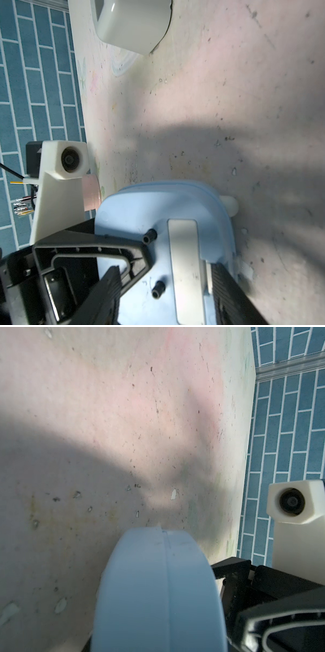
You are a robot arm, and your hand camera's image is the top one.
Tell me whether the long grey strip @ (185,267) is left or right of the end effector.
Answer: Right
